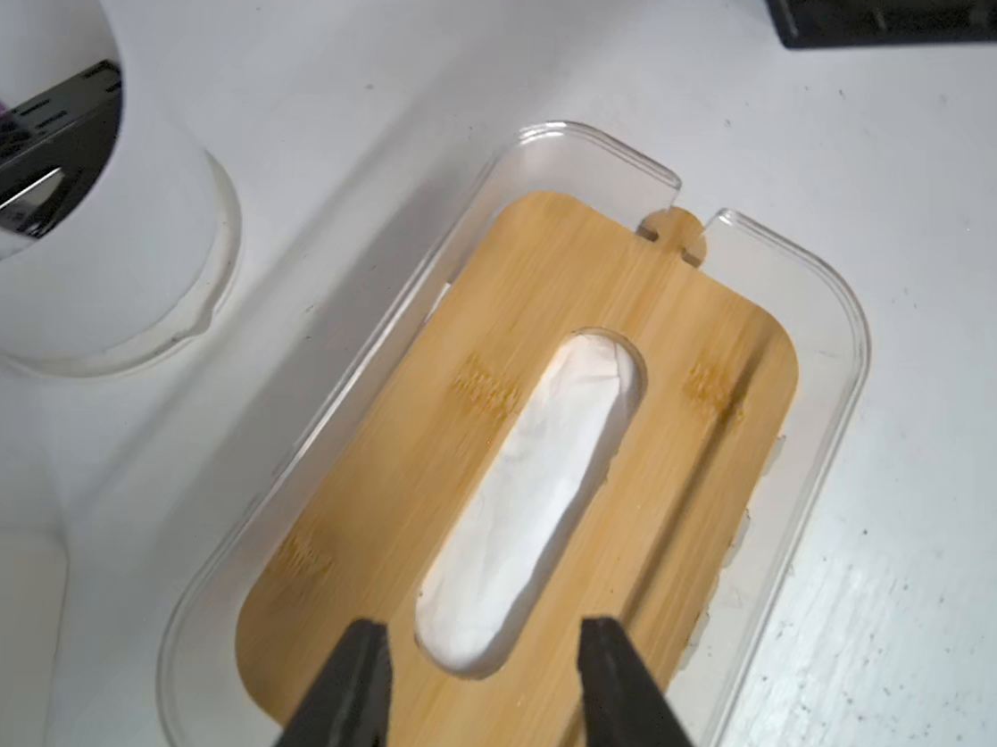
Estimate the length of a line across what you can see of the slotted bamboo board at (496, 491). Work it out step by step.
Real span ~ 10.4 cm
Edge pixels: (370, 408), (695, 622)
Span in pixels = sqrt((695 - 370)**2 + (622 - 408)**2) = 389 px
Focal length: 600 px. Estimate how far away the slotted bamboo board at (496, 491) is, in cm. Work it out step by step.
Depth = focal length * real span / span in pixels = 600 * 10.4 / 389 = 16.0 cm
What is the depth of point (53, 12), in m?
0.21
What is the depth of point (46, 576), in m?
0.24
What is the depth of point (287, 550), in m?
0.16
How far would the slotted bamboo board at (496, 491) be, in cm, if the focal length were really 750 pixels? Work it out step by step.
Depth = focal length * real span / span in pixels = 750 * 10.4 / 389 = 20.1 cm
